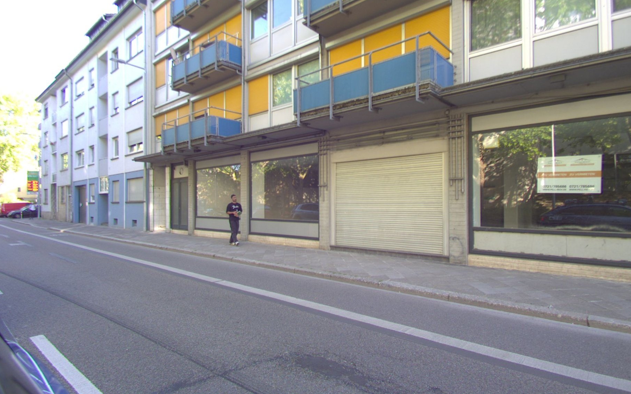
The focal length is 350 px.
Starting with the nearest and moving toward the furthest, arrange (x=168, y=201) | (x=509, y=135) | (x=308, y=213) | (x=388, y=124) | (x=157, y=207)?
(x=509, y=135) → (x=388, y=124) → (x=168, y=201) → (x=157, y=207) → (x=308, y=213)

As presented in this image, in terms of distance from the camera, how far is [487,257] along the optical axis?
7.58 metres

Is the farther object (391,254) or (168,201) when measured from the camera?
(168,201)

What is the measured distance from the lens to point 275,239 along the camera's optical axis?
12.1 metres

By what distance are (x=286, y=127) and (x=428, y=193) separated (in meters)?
4.49

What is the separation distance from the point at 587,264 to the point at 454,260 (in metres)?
2.40

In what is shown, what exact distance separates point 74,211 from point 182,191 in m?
18.3

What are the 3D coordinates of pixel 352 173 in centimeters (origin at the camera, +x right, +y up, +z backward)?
(107, 65, -999)

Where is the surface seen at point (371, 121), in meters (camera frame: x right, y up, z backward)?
(1.53, 1.99, -9.39)

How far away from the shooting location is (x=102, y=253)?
37.8 feet

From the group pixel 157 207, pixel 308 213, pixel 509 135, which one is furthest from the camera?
pixel 308 213

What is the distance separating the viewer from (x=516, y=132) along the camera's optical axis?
7698mm

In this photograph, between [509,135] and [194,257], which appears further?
[194,257]

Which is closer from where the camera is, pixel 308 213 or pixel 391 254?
pixel 391 254

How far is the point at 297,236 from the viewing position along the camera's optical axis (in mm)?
11387

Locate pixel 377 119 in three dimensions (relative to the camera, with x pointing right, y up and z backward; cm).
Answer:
(168, 201, -930)

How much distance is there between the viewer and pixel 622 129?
760cm

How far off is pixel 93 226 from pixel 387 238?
78.3 ft

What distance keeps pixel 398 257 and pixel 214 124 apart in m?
7.81

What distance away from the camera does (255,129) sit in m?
13.0

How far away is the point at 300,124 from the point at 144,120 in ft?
42.2

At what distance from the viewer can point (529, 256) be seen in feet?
23.2

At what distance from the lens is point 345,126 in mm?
9940
